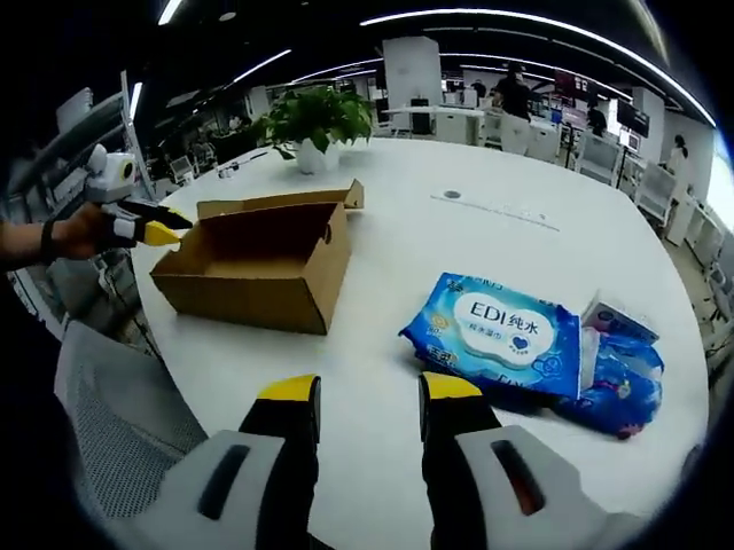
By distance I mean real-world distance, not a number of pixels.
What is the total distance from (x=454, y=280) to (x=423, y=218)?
0.686ft

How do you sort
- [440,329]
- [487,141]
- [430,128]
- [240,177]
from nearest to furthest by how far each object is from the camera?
[440,329]
[240,177]
[487,141]
[430,128]

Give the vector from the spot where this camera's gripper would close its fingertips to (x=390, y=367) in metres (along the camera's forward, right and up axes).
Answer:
(0.100, 0.011, -0.041)

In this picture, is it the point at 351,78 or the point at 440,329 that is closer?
the point at 440,329

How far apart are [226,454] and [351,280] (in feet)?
0.952

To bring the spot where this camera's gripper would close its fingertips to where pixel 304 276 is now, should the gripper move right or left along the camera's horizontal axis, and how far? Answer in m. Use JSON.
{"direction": "left", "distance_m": 0.067}

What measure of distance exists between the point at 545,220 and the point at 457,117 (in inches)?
111.59

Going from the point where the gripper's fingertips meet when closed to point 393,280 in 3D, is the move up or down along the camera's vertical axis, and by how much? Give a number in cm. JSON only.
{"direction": "up", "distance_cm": 4.3}

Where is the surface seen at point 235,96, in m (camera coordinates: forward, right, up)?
(3.998, -3.164, 4.168)

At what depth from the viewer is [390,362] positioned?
23.1 centimetres

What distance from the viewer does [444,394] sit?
0.270 ft

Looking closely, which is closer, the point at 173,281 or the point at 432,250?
the point at 173,281

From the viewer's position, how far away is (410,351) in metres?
0.239

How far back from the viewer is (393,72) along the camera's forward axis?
3.986 m

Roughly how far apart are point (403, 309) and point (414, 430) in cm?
14.1

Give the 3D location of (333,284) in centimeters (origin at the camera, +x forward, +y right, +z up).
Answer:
(28.4, -4.1, -1.6)

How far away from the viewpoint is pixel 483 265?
0.322 m

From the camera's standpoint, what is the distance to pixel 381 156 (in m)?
0.799

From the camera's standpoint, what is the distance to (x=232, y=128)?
4.366 m

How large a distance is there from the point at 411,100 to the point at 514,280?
531.0 cm

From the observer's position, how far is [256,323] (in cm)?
27.6

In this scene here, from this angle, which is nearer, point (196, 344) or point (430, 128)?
point (196, 344)

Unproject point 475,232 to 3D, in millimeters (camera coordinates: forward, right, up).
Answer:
(385, 185, 67)

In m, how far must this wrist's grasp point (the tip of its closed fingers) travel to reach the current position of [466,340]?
0.103

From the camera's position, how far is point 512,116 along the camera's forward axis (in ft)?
5.947

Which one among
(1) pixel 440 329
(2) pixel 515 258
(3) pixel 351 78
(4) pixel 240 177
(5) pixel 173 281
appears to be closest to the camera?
(1) pixel 440 329

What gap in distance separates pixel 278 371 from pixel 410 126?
14.851ft
